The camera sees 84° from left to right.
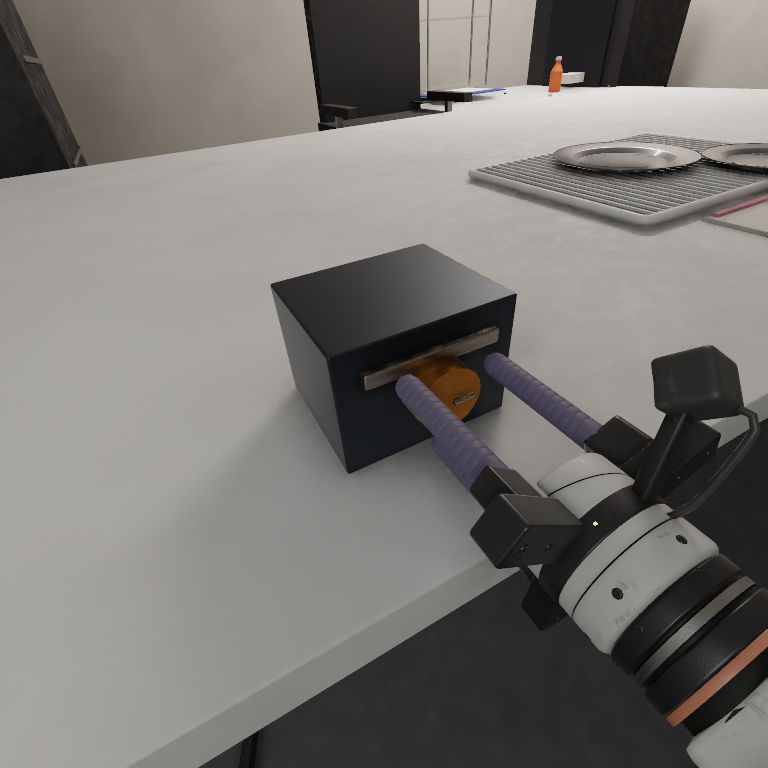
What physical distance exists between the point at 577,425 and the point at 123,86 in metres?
3.449

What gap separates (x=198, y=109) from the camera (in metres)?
2.828

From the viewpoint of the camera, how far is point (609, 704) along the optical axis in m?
0.798

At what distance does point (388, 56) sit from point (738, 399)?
8.914ft

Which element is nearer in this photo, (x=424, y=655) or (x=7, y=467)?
(x=7, y=467)

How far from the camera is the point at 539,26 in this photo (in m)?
2.981

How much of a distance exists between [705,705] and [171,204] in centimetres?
119.6

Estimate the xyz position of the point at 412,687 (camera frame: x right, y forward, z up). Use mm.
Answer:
(57, 841, -602)

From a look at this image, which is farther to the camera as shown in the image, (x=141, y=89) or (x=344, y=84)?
(x=141, y=89)

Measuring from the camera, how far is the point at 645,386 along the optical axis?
0.384 metres

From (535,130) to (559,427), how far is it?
1.581 m

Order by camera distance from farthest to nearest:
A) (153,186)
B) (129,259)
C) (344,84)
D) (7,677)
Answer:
1. (344,84)
2. (153,186)
3. (129,259)
4. (7,677)

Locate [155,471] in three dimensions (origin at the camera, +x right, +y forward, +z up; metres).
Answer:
(-0.185, 0.343, -0.071)

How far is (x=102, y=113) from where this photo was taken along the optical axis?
2.619 meters

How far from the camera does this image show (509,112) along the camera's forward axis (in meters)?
1.880

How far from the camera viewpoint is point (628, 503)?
182 millimetres

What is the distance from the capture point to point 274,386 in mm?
422

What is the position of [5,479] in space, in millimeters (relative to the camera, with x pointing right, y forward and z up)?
(-311, 348, -78)

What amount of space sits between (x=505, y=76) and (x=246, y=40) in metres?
2.212

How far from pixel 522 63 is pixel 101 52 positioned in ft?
10.600

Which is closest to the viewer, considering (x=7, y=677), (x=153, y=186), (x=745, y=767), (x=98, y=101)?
(x=745, y=767)

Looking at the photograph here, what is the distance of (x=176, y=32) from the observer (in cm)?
258.3

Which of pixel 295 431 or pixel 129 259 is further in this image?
pixel 129 259
